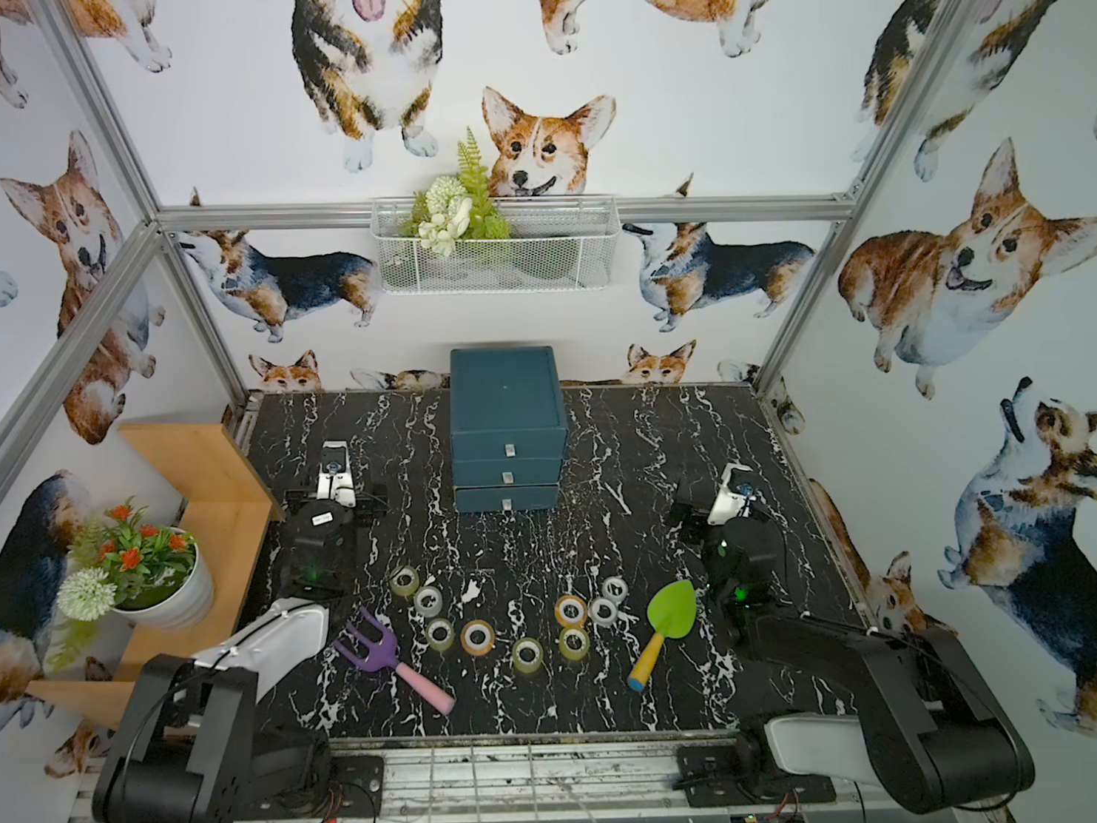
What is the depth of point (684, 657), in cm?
86.5
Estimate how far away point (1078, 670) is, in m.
0.629
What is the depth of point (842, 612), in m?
0.914
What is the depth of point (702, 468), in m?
1.099
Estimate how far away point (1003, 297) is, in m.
0.720
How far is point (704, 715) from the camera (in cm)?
81.5
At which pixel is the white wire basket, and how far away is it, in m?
(554, 245), 0.862 m
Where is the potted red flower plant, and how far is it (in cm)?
(159, 579), 76.7 cm
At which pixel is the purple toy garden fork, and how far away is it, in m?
(381, 654), 0.867 m
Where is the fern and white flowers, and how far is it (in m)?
(448, 210), 0.806 m
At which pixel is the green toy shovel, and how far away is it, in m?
(672, 613), 0.914 m
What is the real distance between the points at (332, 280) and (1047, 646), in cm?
117.9
